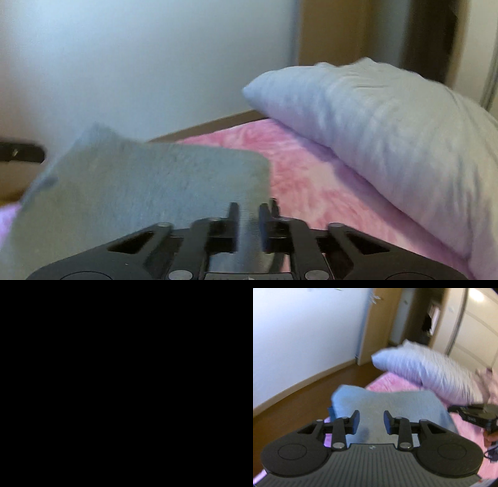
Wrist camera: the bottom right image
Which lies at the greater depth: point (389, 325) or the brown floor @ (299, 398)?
point (389, 325)

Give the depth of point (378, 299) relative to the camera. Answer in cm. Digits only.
127.6

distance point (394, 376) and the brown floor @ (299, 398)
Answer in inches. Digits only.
38.1

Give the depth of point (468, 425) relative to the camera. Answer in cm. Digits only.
42.6

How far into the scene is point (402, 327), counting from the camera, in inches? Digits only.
97.0

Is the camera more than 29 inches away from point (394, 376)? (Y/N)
N.

